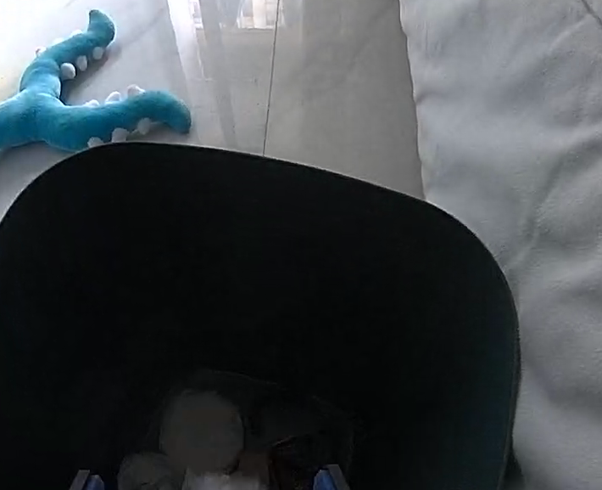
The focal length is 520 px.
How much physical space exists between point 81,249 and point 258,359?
0.176 meters

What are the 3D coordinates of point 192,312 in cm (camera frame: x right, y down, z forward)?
(-6.8, 4.3, 32.3)

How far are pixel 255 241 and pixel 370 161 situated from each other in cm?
37.3

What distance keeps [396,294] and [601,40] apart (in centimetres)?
14.6

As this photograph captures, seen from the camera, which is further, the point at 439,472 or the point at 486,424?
the point at 439,472

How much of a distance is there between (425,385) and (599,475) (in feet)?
0.431

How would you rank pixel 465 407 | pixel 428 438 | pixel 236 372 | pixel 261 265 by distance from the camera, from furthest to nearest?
1. pixel 236 372
2. pixel 261 265
3. pixel 428 438
4. pixel 465 407

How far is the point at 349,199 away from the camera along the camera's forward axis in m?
0.218

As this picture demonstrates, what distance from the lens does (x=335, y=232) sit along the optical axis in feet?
0.756

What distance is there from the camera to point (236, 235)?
24.9 centimetres

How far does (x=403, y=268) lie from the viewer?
0.227 metres

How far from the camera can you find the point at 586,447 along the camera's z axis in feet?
0.414

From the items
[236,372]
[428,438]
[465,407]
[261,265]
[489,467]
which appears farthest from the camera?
[236,372]

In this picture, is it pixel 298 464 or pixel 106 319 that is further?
pixel 298 464

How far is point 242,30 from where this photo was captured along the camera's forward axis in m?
0.712

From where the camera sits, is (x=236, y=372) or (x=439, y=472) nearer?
(x=439, y=472)

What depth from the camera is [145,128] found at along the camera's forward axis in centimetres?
58.9

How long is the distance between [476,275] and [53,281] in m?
0.191

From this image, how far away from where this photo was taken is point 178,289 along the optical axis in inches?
11.62

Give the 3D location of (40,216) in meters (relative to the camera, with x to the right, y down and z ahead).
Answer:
(-0.116, -0.016, 0.215)

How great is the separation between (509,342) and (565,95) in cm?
9.4

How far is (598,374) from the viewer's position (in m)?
0.130

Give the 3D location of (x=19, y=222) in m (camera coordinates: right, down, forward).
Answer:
(-0.122, -0.014, 0.205)
